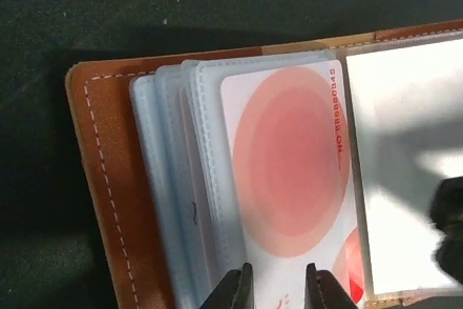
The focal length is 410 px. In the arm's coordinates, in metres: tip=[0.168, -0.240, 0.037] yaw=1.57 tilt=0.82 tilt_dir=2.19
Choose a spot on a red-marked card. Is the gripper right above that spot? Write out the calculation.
Red-marked card: at (283, 112)
Spot straight below the gripper: (250, 279)
Offset right in the image: about 0.011 m
Offset up in the image: about 0.043 m
Image right, in the arm's axes = (cos(yaw), sin(yaw)) = (cos(1.57), sin(1.57)) = (0.001, 1.000)
Image up, in the arm's axes = (-sin(yaw), cos(yaw)) = (-1.000, 0.001)
Move = offset right * image right + offset up * image up = 0.011 * (0.001, 1.000) + 0.043 * (-1.000, 0.001) = (-0.043, 0.011) m
Target = tip + move = (0.168, -0.240) + (-0.043, 0.011) = (0.125, -0.229) m
Distance to move = sqrt((-0.043)^2 + 0.011^2) = 0.044 m
Lined up (within 0.02 m)? 0.044 >= 0.02, so no
